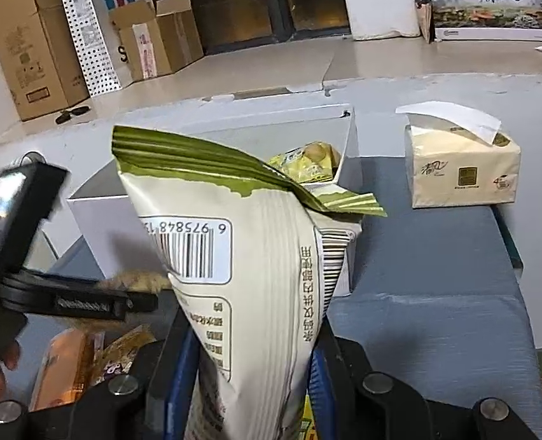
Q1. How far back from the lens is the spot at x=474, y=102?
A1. around 0.49 m

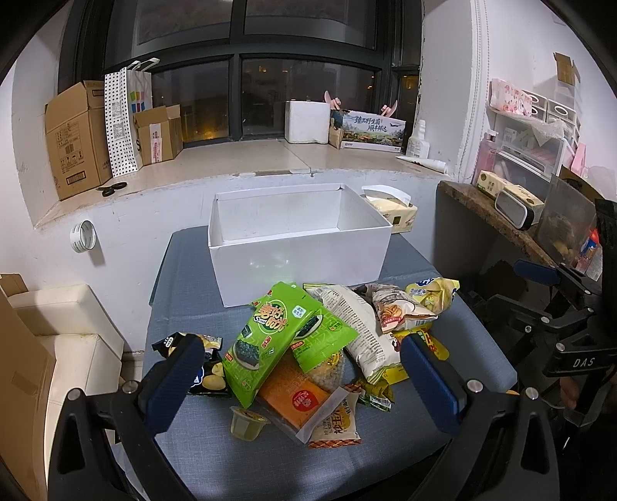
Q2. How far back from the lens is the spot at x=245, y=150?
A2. around 0.74 m

